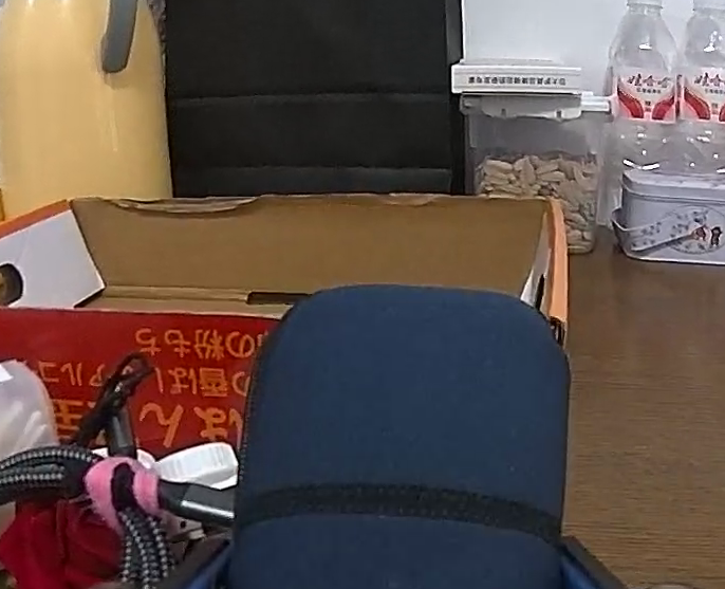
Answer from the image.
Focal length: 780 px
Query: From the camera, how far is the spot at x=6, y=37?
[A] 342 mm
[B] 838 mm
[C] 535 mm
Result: [C]
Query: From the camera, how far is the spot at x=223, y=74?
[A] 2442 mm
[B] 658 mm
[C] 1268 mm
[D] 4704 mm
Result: [B]
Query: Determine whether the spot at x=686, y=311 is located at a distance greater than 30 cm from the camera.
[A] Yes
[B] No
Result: [A]
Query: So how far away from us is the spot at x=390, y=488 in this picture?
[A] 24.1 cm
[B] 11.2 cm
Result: [B]
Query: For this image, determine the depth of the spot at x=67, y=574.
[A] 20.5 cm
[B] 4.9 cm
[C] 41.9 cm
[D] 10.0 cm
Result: [A]
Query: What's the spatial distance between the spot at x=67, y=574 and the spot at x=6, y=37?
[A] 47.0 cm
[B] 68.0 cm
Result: [A]
